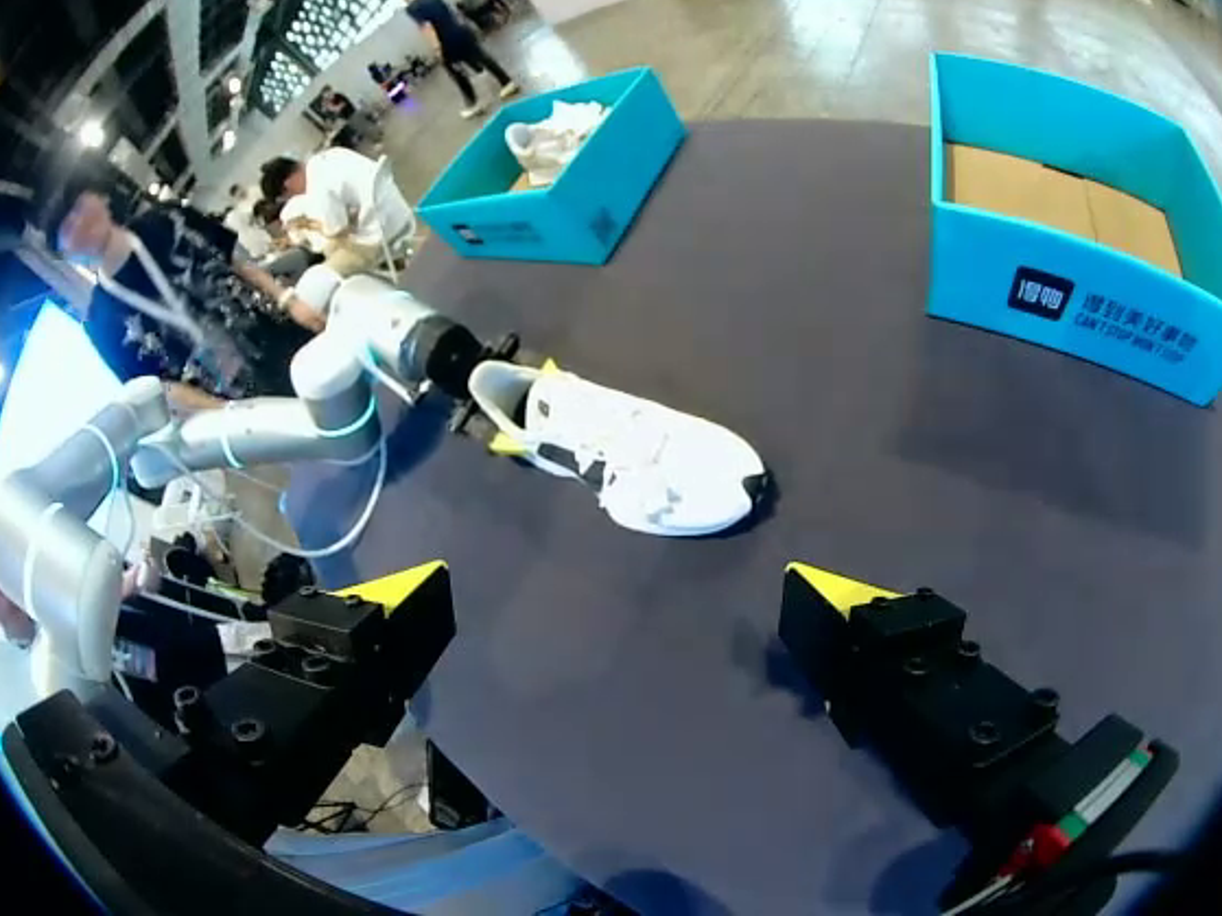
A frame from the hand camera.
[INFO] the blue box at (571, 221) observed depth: 538 millimetres
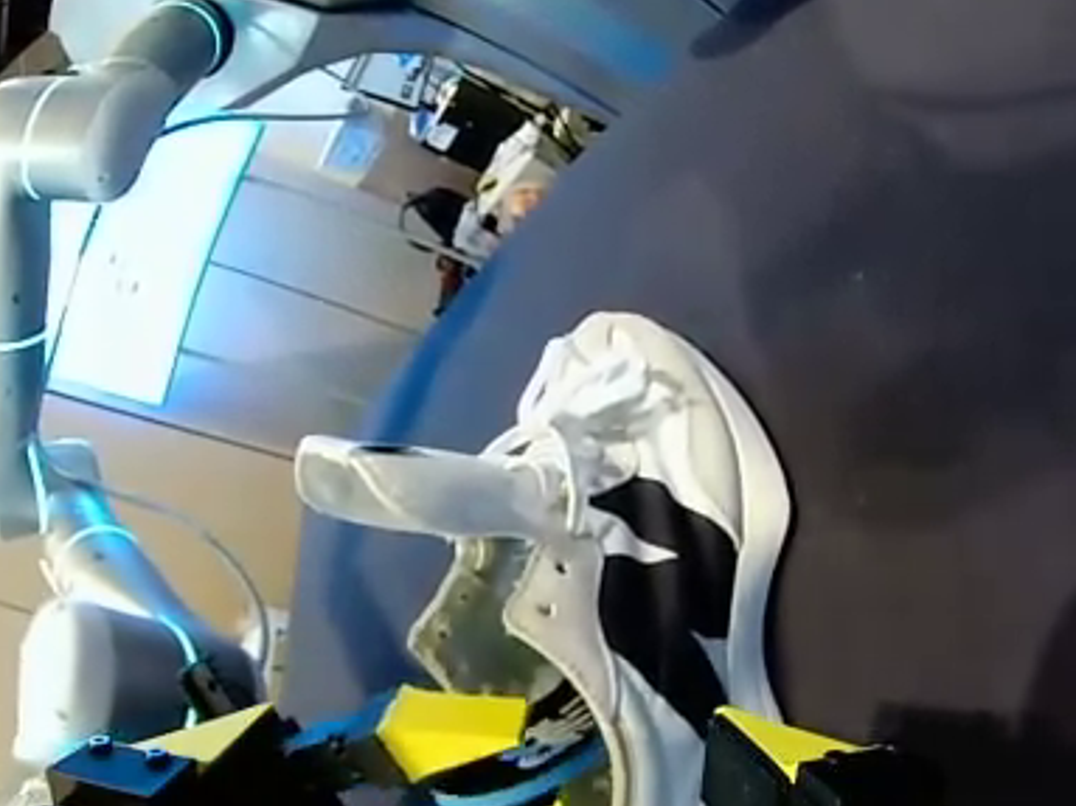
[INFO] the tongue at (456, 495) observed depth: 176 millimetres
